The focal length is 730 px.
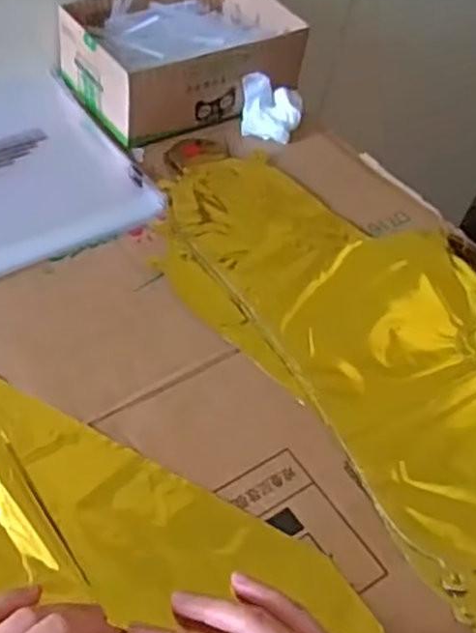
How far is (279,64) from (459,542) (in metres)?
0.417

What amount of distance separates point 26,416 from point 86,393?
1.57 inches

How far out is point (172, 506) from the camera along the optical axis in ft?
1.368

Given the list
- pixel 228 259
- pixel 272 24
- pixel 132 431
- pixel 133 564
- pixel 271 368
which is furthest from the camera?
pixel 272 24

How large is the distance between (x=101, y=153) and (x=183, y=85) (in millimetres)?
87

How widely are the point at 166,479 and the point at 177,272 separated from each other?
16.4 centimetres

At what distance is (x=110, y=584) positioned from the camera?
0.384 metres

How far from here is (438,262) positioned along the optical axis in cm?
57.4

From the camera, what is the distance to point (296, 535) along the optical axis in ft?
1.382

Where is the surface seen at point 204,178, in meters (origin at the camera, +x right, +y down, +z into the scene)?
(-0.029, -0.113, 0.600)

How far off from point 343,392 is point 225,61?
0.990ft

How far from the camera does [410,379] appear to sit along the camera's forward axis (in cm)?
50.4

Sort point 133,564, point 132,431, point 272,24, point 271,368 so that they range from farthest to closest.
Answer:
1. point 272,24
2. point 271,368
3. point 132,431
4. point 133,564

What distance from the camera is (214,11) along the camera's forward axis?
70.2 cm

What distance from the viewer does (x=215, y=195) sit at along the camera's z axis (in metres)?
0.586

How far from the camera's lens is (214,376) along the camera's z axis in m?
0.471

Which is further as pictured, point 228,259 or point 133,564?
point 228,259

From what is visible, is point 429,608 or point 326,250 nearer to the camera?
point 429,608

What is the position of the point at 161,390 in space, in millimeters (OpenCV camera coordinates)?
(-50, 47, 460)

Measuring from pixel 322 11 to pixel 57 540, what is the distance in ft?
2.197

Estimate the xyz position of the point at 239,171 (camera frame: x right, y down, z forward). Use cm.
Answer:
(-0.1, -12.0, 61.1)

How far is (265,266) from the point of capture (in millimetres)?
543

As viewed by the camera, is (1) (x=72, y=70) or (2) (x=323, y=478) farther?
(1) (x=72, y=70)
